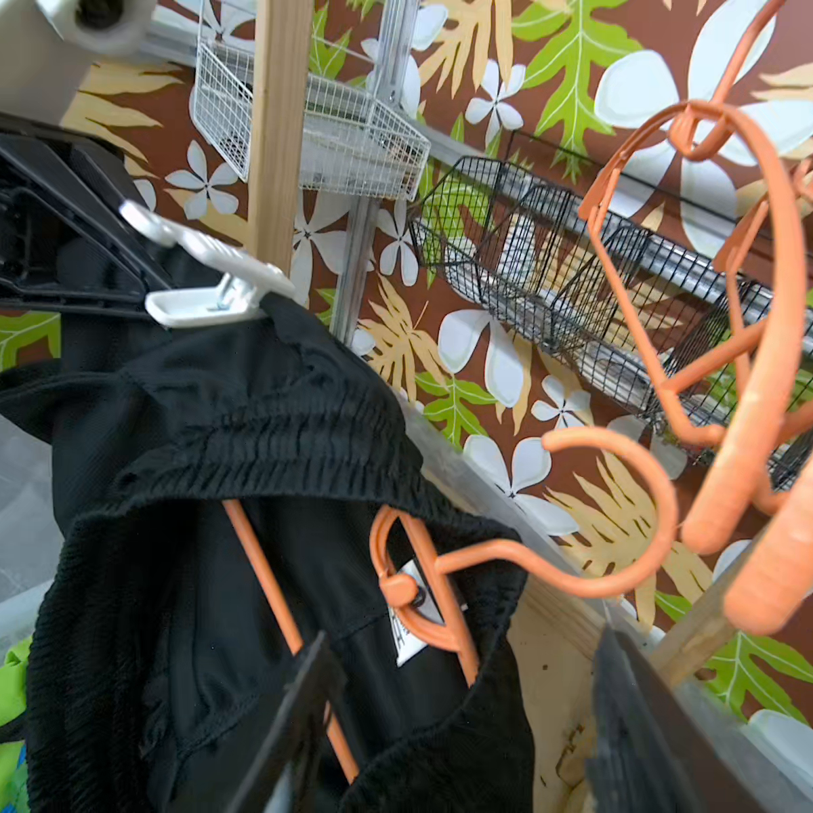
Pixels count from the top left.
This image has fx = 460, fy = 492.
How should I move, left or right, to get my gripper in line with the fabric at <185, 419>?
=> The fabric at <185, 419>? left.
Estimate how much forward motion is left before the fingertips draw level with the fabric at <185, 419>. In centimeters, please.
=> Roughly 10.6 cm.
